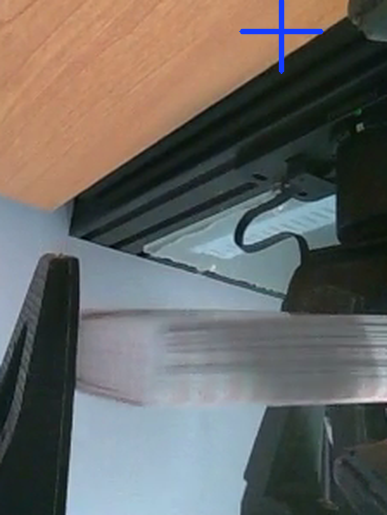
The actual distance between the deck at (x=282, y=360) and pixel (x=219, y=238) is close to forty-six centimetres.
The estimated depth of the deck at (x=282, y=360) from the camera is ten centimetres.
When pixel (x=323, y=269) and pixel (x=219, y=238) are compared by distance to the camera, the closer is pixel (x=323, y=269).
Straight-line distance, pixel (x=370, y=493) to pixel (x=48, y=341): seven centimetres.
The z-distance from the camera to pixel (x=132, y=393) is ten centimetres.
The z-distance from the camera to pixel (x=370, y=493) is eight centimetres.
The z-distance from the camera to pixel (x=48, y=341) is thirteen centimetres.
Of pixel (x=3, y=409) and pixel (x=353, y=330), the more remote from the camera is pixel (x=3, y=409).
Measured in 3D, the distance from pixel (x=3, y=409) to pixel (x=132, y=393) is six centimetres.
